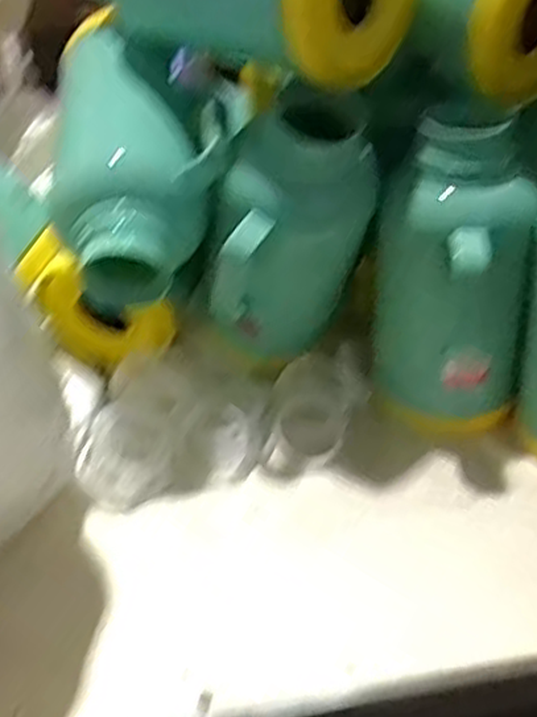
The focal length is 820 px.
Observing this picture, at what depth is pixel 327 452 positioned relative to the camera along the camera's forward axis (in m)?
0.730

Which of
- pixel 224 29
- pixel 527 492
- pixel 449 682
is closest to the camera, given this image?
pixel 449 682

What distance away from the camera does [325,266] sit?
70.2 centimetres

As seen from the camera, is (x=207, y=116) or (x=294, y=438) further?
(x=294, y=438)

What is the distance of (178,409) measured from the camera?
74.4 centimetres

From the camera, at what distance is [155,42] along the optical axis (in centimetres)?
69.0

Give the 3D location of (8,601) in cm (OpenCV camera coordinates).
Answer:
(-19.6, 18.4, 62.2)

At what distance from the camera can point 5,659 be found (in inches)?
23.30

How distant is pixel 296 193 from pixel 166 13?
18.3 cm

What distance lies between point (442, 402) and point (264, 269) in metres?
0.208

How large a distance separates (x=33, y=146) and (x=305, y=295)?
50.5 centimetres

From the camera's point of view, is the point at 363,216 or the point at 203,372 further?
the point at 203,372

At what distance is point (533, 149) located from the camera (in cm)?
70.4

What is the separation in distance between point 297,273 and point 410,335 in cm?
11.6

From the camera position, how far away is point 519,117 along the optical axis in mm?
673

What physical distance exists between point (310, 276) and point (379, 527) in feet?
0.739

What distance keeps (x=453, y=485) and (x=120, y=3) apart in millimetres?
497

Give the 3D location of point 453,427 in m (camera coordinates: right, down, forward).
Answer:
(0.167, 0.063, 0.753)

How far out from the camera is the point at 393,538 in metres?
0.714

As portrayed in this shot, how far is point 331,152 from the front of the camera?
2.000 feet

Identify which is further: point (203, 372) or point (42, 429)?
point (203, 372)

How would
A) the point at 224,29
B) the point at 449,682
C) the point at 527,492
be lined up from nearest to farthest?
the point at 449,682, the point at 224,29, the point at 527,492

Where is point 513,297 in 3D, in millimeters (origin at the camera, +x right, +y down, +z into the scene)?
(200, -50, 675)
